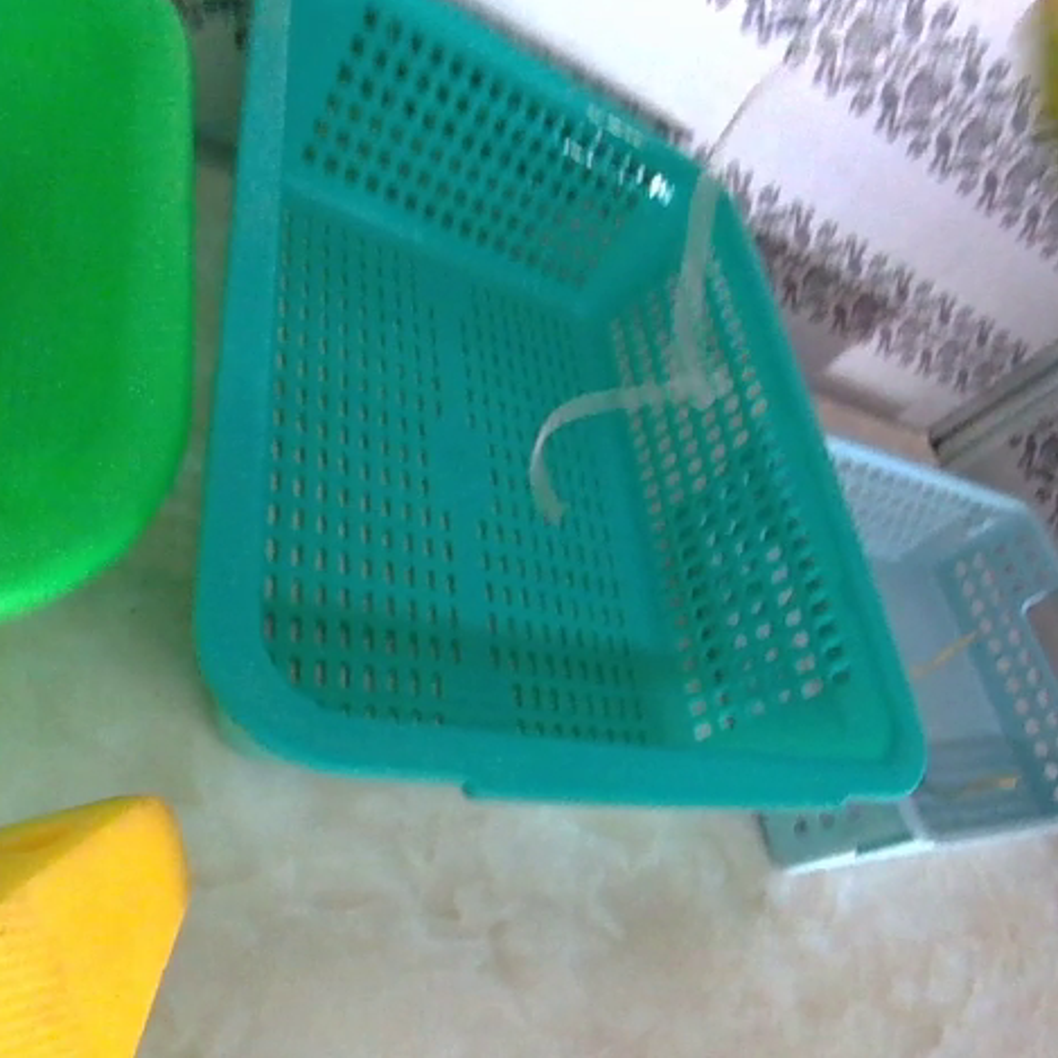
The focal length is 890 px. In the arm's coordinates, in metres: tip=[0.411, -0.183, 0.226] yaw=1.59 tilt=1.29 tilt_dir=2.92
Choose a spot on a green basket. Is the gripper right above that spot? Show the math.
Green basket: pixel (50, 77)
Where the gripper would land: below the picture
Gap right in the picture ≈ -0.131 m
Gap up in the picture ≈ 0.259 m
Picture right, in the arm's axes = (cos(yaw), sin(yaw)) = (cos(1.59), sin(1.59)) = (-0.019, 1.000)
Picture up, in the arm's axes = (-sin(yaw), cos(yaw)) = (-1.000, -0.019)
Move = gap right · picture right + gap up · picture up = -0.131 · (-0.019, 1.000) + 0.259 · (-1.000, -0.019) = (-0.257, -0.136) m
New position = tip + move = (0.411, -0.183) + (-0.257, -0.136) = (0.154, -0.319) m
Length of the move = √((-0.257)² + (-0.136)²) = 0.291 m
Lined up (within 0.02 m)? 0.291 ≥ 0.02, so no
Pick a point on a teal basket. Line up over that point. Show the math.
Teal basket: pixel (461, 228)
Where the gripper would land: below the picture
Gap right in the picture ≈ 0.027 m
Gap up in the picture ≈ 0.392 m
Picture right, in the arm's axes = (cos(yaw), sin(yaw)) = (cos(1.59), sin(1.59)) = (-0.019, 1.000)
Picture up, in the arm's axes = (-sin(yaw), cos(yaw)) = (-1.000, -0.019)
Move = gap right · picture right + gap up · picture up = 0.027 · (-0.019, 1.000) + 0.392 · (-1.000, -0.019) = (-0.393, 0.020) m
New position = tip + move = (0.411, -0.183) + (-0.393, 0.020) = (0.018, -0.163) m
Length of the move = √((-0.393)² + 0.020²) = 0.394 m
Lined up already (within 0.02 m)? 0.394 ≥ 0.02, so no
